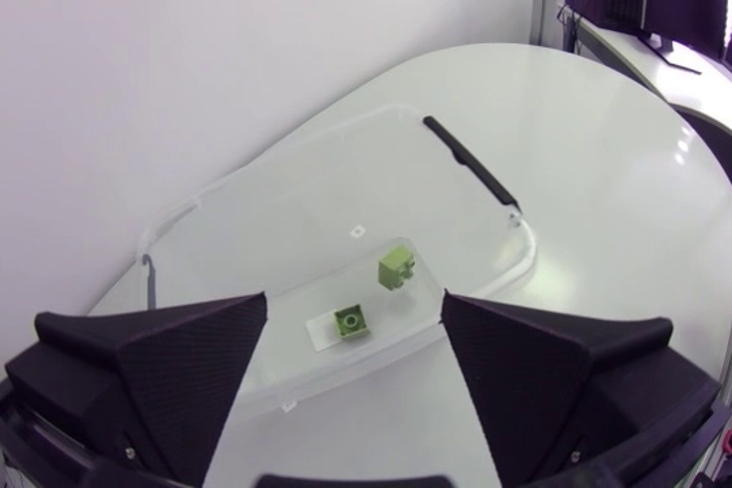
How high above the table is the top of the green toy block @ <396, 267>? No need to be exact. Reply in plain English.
Its top is 6 cm up.
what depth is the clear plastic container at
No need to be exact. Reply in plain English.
I'd estimate 31 cm.
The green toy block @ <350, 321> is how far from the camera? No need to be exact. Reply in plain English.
Roughly 32 cm from the viewpoint.
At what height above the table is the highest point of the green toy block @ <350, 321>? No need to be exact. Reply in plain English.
It reaches 2 cm.
